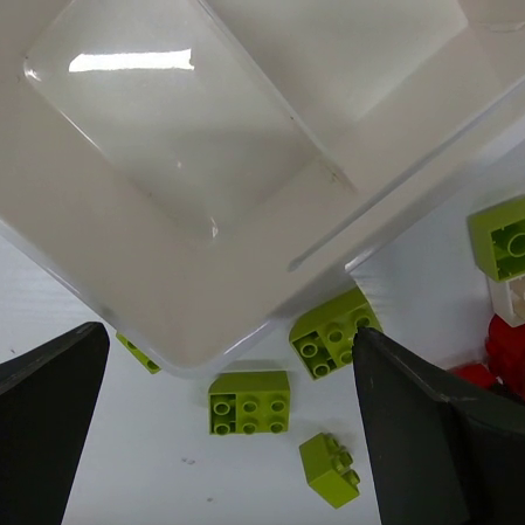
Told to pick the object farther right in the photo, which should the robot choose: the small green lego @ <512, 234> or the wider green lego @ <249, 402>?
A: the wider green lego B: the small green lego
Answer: B
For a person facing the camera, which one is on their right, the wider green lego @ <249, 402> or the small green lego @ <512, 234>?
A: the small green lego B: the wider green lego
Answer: B
